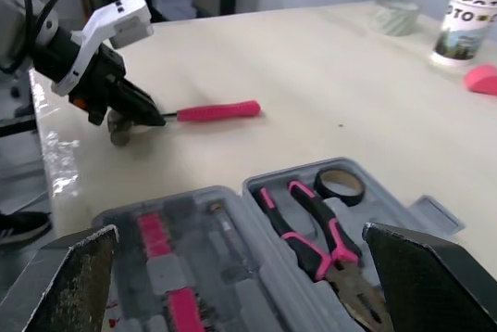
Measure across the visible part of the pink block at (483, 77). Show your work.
Real size ≈ 3.7 cm
Opposite edges: (483, 65), (483, 93)
Size in pixels = 93 − 65 = 28 px
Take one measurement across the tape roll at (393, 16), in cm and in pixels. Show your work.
Real size ≈ 7.2 cm
Opposite edges: (376, 12), (415, 22)
Size in pixels = √((415 − 376)² + (22 − 12)²) = 40 px
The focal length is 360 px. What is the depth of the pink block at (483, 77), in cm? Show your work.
Distance = focal length × real size / size in pixels = 360 × 3.7 / 28 = 47.6 cm
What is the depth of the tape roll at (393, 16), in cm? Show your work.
Distance = focal length × real size / size in pixels = 360 × 7.2 / 40 = 64.8 cm
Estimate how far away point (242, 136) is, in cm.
41.8
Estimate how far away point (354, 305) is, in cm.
24.0
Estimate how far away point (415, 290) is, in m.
0.08
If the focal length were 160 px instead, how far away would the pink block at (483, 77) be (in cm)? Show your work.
Distance = focal length × real size / size in pixels = 160 × 3.7 / 28 = 21.1 cm
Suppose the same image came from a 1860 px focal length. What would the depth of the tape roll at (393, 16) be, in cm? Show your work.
Distance = focal length × real size / size in pixels = 1860 × 7.2 / 40 = 334.8 cm
